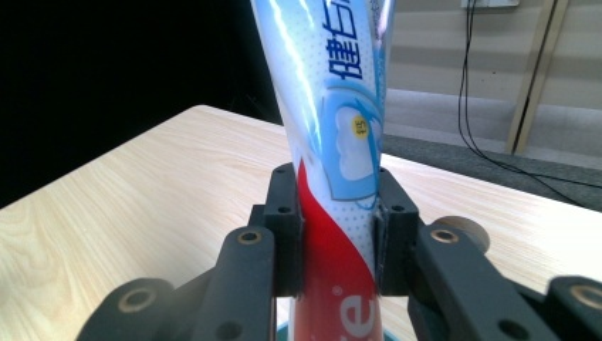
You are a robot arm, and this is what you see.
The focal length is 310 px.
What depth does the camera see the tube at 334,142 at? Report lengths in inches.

About 3.1 inches.

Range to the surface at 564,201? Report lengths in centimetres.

The depth is 103.9 centimetres.

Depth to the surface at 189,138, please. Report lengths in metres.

0.528 metres from the camera.

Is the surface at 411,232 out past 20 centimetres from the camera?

Nope

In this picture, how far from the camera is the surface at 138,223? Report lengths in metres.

The surface at 138,223 sits about 0.373 metres away.

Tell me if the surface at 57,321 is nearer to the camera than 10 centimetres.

Nope

